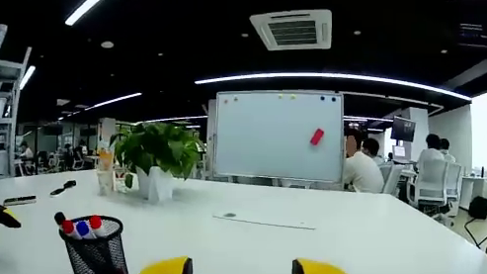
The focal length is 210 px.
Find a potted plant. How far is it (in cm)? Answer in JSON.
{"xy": [157, 149], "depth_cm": 69.2}
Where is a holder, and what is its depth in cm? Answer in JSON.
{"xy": [98, 258], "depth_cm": 17.8}
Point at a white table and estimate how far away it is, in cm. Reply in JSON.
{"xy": [377, 261], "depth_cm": 29.5}
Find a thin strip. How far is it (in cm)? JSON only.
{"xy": [260, 223], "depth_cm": 55.3}
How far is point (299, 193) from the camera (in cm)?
97.2
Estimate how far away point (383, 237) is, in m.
0.395
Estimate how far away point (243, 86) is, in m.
4.748
